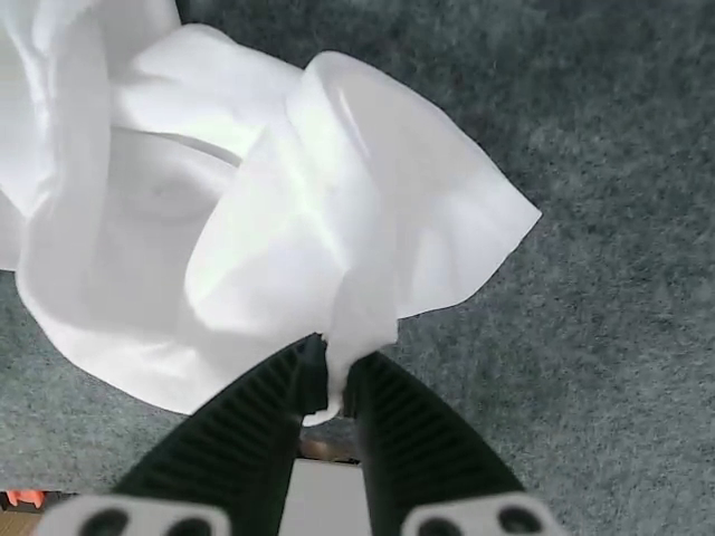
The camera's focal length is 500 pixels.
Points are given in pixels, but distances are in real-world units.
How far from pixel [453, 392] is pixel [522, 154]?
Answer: 11.3 cm.
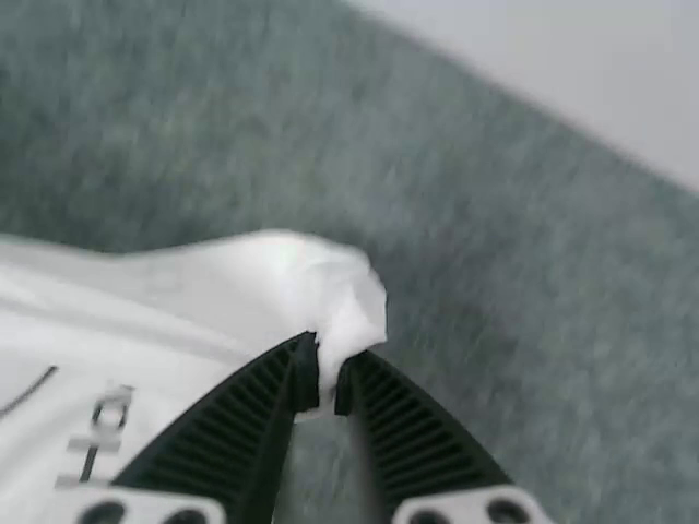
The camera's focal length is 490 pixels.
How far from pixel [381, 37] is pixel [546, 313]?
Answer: 17.6 cm.
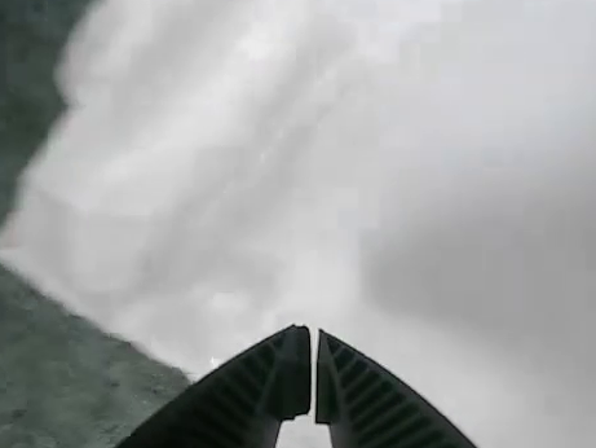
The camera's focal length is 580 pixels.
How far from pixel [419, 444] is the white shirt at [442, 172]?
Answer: 6.9 cm.
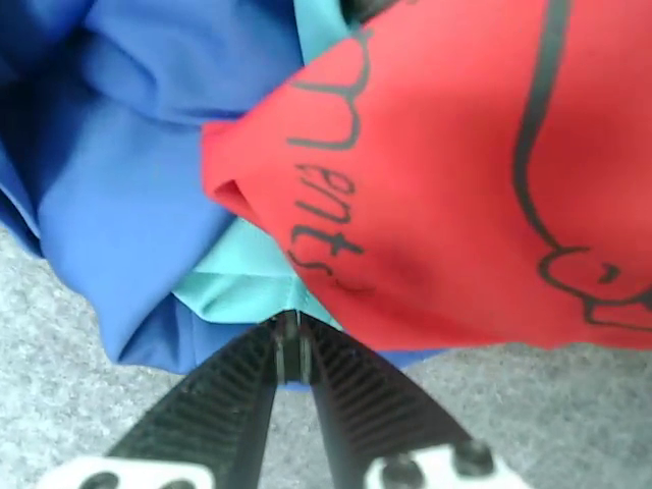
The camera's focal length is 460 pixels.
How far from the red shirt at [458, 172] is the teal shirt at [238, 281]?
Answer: 8.8 cm.
